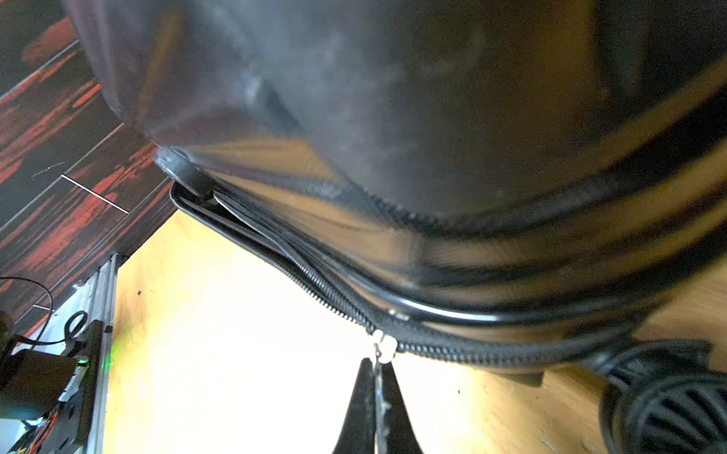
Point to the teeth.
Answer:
(492, 354)

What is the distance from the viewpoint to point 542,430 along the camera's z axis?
4.82 inches

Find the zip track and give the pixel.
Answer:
[315,283]

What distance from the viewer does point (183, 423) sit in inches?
8.95

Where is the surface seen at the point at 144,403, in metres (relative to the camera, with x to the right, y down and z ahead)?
(-0.227, 0.172, 0.263)

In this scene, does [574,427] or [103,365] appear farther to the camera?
[103,365]

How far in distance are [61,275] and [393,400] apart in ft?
2.489

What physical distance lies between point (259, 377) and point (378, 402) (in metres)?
0.183

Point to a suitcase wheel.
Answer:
[668, 400]

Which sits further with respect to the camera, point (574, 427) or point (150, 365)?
point (150, 365)

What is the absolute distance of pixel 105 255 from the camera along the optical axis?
0.544 meters

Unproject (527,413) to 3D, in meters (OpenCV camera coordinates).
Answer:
(0.083, 0.088, 0.128)

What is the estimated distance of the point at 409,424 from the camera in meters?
0.068

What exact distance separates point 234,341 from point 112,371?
0.210 m

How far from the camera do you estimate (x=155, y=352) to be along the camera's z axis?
30.0cm

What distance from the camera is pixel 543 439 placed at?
12.1cm

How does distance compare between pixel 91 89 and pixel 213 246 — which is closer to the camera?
pixel 213 246

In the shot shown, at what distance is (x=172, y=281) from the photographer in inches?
14.63

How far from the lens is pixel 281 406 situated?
192 mm

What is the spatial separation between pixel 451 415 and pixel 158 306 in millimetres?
396
